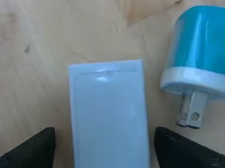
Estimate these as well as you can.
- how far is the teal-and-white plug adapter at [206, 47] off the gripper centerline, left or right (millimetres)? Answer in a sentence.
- The lateral shift required before the jaws line up with the teal-and-white plug adapter at [206, 47] is 37 mm right.
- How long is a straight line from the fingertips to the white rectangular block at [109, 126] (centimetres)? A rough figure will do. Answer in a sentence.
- The distance from the fingertips to the white rectangular block at [109, 126] is 2 cm.
